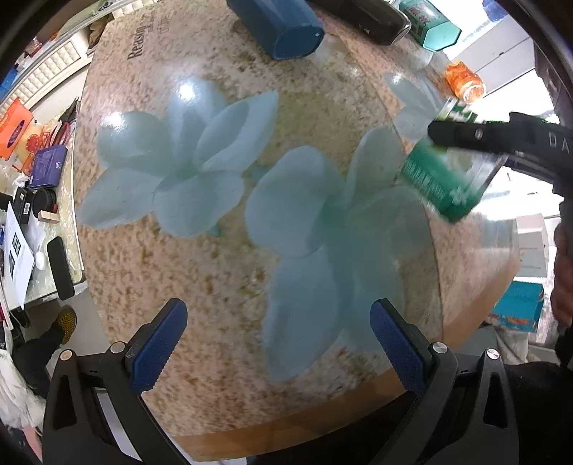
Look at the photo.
Prompt: Depth check: is the table at pixel (214,258) in front of the cup at pixel (444,175) from the camera's point of view? Return JSON.
Response: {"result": false}

Prompt: Between the table at pixel (214,258) and the cup at pixel (444,175), what's the distance (centimeters)? Return JSON.
Response: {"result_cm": 17.0}

Prompt: From this vantage point, how far off is the surface at (168,241) (centimeters)? Return JSON.
Response: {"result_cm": 15.0}

Prompt: Range to the surface at (150,404) (centimeters)? Return JSON.
Response: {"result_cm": 13.6}

Prompt: Depth reading at the surface at (323,136) (centimeters)? Return JSON.
Response: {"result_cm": 17.5}

Prompt: I want to know how far the surface at (261,214) is from the camera. Answer in centimeters. Return JSON.
Response: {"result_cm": 16.3}

